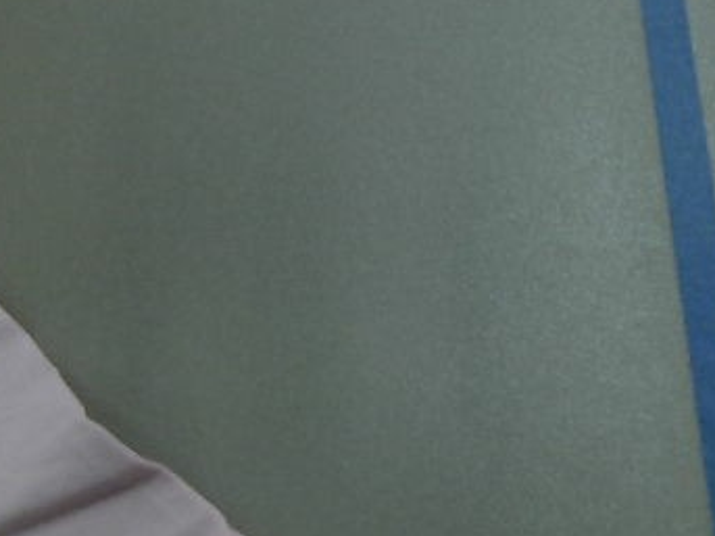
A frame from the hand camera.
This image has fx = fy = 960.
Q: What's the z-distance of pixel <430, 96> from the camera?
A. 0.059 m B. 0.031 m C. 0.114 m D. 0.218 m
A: D
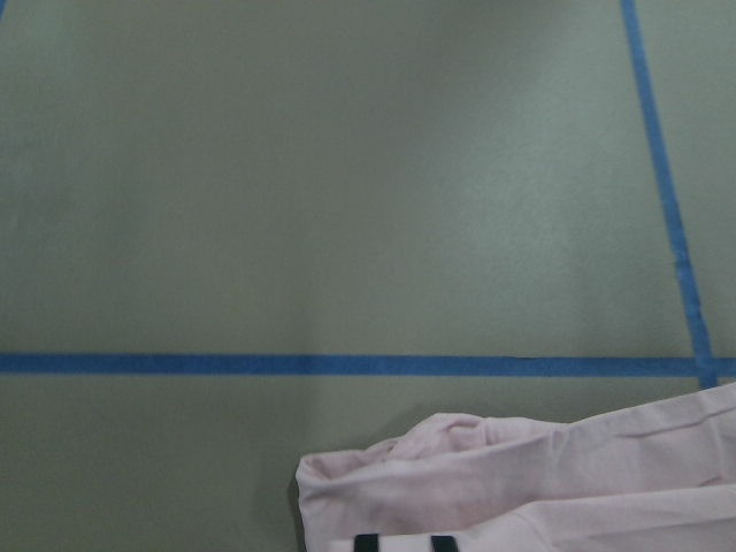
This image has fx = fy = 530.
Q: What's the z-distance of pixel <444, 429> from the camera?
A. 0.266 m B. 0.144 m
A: A
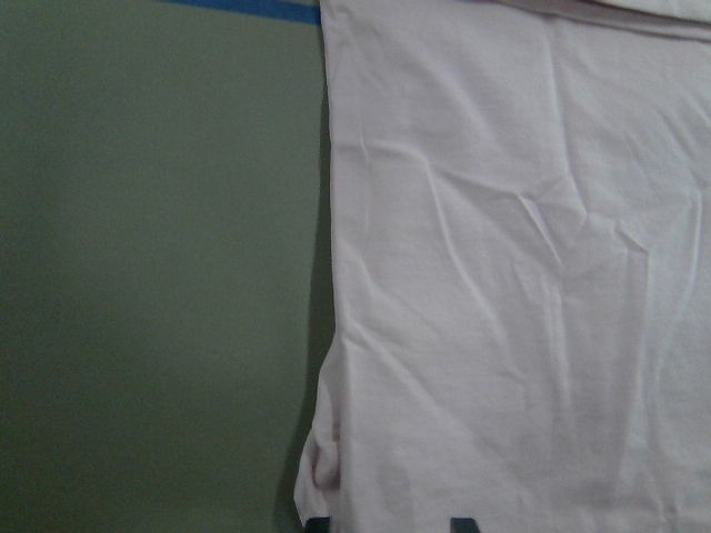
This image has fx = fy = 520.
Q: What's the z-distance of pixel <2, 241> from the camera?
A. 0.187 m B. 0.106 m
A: A
